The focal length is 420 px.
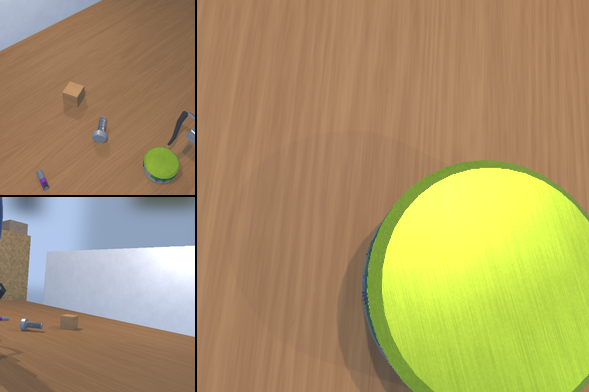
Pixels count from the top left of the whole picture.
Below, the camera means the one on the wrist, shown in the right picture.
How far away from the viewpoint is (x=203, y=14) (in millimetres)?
178

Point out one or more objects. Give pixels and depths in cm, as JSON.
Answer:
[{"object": "can", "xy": [490, 293], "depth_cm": 13.4}]

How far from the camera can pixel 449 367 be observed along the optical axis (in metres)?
0.13

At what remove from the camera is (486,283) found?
0.13 metres

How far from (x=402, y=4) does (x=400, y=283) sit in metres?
0.13

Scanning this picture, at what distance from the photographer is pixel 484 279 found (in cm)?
13.4

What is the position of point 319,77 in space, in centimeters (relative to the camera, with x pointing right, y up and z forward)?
(-3.1, 5.0, 17.9)

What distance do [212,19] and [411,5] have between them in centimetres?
8.7

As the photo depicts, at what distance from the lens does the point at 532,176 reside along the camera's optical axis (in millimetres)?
145

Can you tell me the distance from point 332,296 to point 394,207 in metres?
0.05

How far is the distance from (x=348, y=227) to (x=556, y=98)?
0.11 meters

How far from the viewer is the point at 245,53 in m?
0.18

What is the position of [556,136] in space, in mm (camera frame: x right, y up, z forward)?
(73, 27, 189)

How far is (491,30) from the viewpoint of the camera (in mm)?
197

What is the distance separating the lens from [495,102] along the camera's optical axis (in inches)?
7.42
